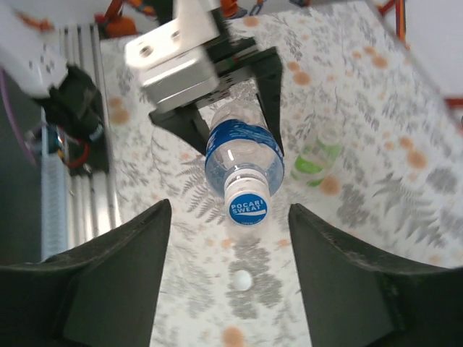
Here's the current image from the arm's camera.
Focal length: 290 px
- From the spot where the gripper fingertips meet, where is the blue label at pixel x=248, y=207? I want three numbers in cm, along the camera axes x right, y down, z forward.
= [1.2, 0.3, 3.2]
